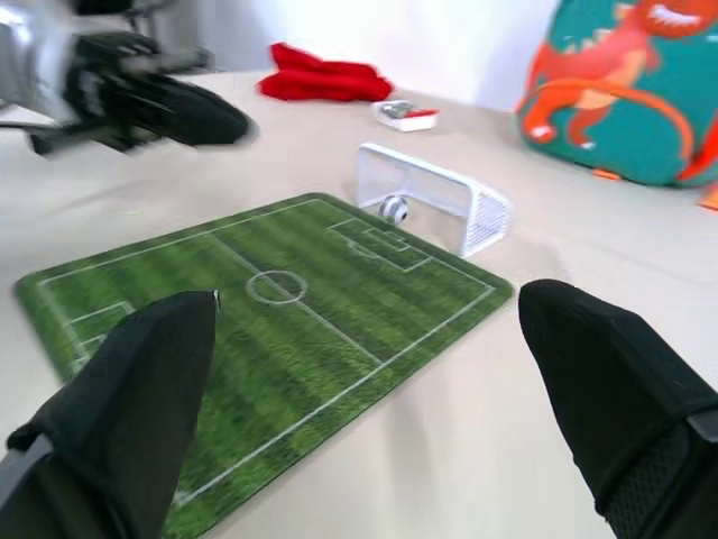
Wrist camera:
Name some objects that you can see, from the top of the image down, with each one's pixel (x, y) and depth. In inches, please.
- red cloth: [301, 75], 29.1 in
- teal dinosaur backpack: [626, 90], 19.0 in
- small white box: [420, 122], 24.6 in
- small soccer ball: [394, 209], 14.7 in
- green soccer field mat: [330, 307], 10.3 in

